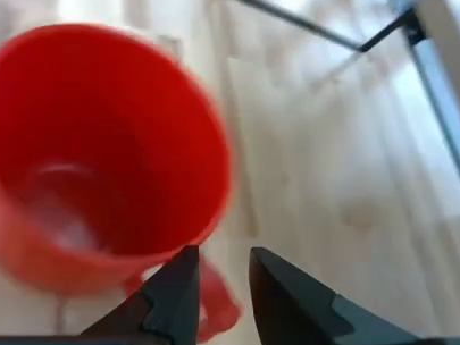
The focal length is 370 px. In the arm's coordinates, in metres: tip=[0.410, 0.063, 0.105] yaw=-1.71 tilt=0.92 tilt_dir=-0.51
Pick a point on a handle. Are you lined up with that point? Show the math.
Handle: pixel (216, 311)
Spot straight below the gripper: (130, 316)
Offset right in the image ≈ 0.008 m
Offset up in the image ≈ -0.011 m
Image right, in the arm's axes = (cos(yaw), sin(yaw)) = (cos(-1.71), sin(-1.71)) = (-0.139, -0.990)
Image up, in the arm's axes = (-sin(yaw), cos(yaw)) = (0.990, -0.139)
Move = offset right × image right + offset up × image up = 0.008 × (-0.139, -0.990) + (-0.011) × (0.990, -0.139) = (-0.012, -0.006) m
Goal = tip + move = (0.410, 0.063) + (-0.012, -0.006) = (0.398, 0.057) m
Distance to move = √((-0.012)² + (-0.006)²) = 0.013 m
Lined up (within 0.02 m)? 0.013 < 0.02, so yes
